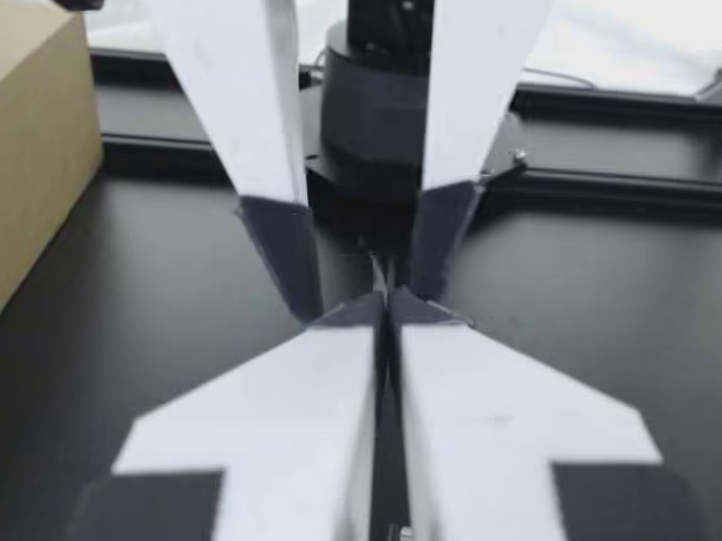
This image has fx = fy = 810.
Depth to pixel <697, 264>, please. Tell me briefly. Pixel <697, 264> sits 54.5 cm from the camera.
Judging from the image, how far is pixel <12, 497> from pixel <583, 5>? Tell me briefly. Pixel <12, 497> and pixel <583, 5> are 72.8 cm apart.
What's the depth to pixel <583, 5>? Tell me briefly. Pixel <583, 5> is at a depth of 84.9 cm.
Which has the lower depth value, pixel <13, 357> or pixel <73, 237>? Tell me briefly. Depth-wise, of pixel <13, 357> and pixel <73, 237>, the nearer is pixel <13, 357>.
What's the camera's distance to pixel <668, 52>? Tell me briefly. From where the picture was taken, pixel <668, 52> is about 78.9 cm away.
